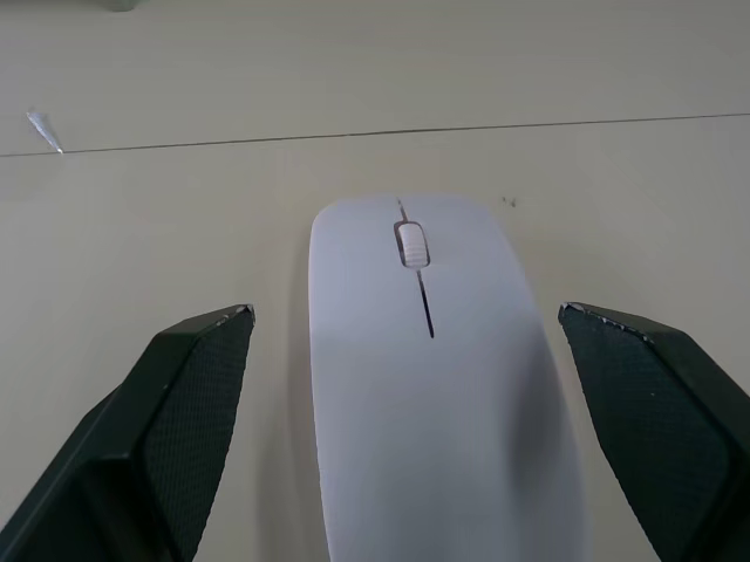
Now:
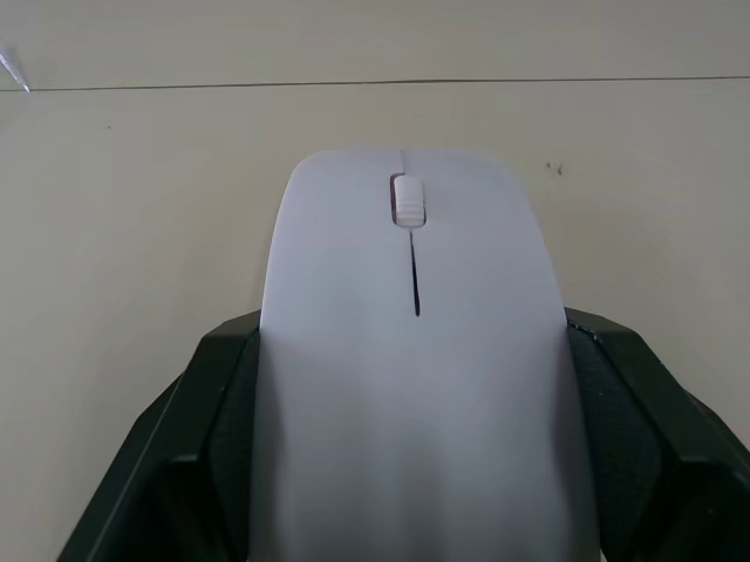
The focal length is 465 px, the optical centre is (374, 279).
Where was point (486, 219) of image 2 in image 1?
[456, 251]
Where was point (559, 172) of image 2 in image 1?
[513, 205]
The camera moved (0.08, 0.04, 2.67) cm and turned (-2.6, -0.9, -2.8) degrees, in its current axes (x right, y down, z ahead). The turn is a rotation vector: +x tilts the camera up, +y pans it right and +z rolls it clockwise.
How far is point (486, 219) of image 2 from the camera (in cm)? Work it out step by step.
Match in image 1: (456, 251)
Lens distortion: small
Corrected for the turn = (456, 251) rotated by (2.6, 0.9, 2.8) degrees = (466, 234)
Disparity in x = 466 − 486 = -20 px
Pixels from centre = 466 − 374 = 92 px
Depth = (focal length × move right − pixels from centre × move ahead) ÷ disparity = (465 × 0.08 − 92 × 2.67) ÷ (-20) = (37.2 − 245.64) ÷ (-20) = -208.44 ÷ (-20) = 10.4 cm
